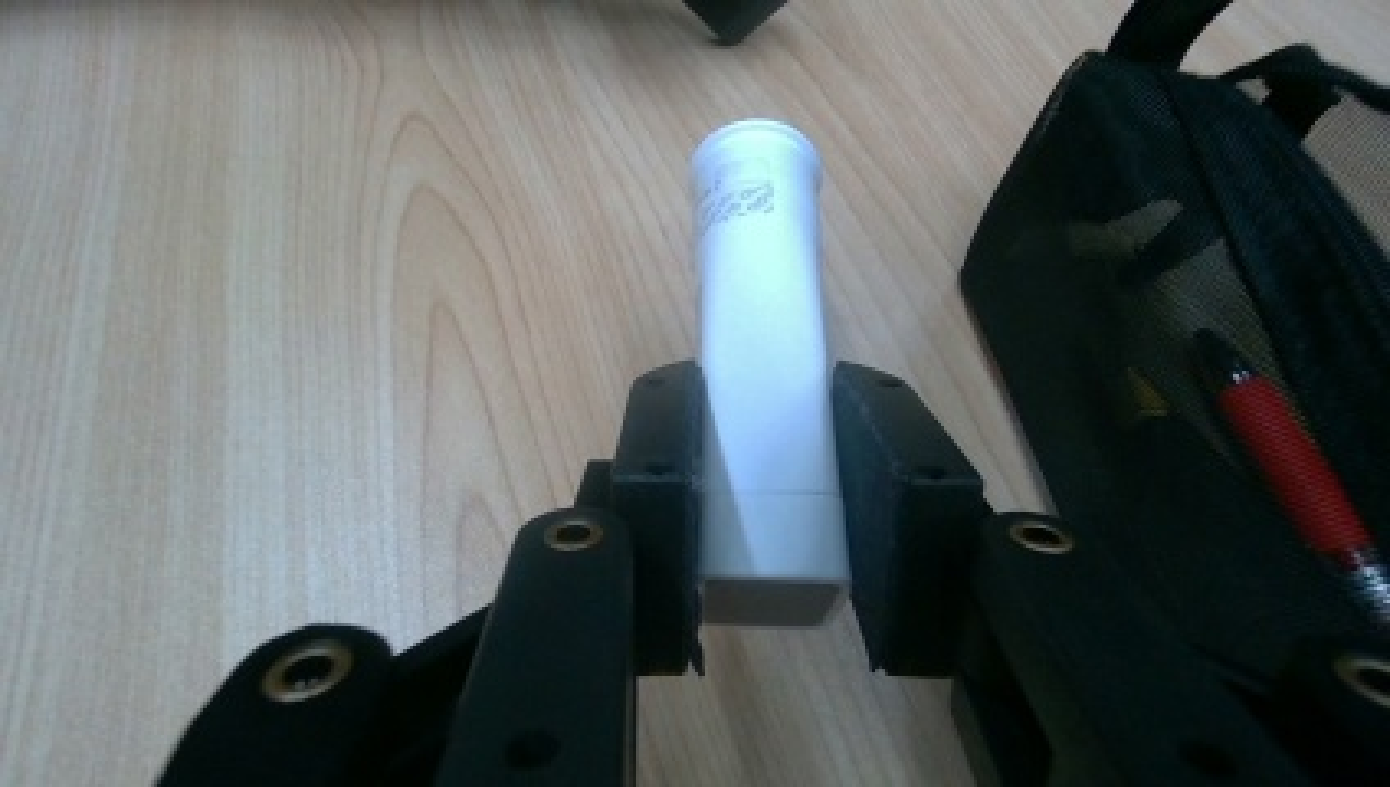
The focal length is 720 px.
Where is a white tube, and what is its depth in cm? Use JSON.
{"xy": [775, 559], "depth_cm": 8.7}
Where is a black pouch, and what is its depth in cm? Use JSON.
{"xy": [1188, 211], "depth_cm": 10.4}
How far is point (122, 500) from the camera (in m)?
0.138
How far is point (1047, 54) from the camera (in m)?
0.233
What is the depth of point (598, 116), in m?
0.203
